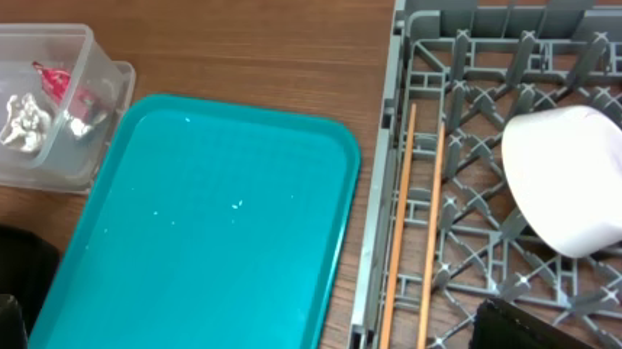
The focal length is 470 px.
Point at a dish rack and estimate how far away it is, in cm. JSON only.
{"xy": [484, 20], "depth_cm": 47.0}
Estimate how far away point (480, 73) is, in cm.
47.8
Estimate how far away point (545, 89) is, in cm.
46.0
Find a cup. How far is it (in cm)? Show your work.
Position in the image: (571, 161)
Endpoints: (543, 112), (610, 244)
Size in the image = sqrt((610 - 543)^2 + (244 - 112)^2) = 148 px
Real size ≈ 10.3 cm
Depth = focal length * real size / size in the image = 470 * 10.3 / 148 = 32.7 cm
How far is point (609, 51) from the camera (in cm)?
44.4
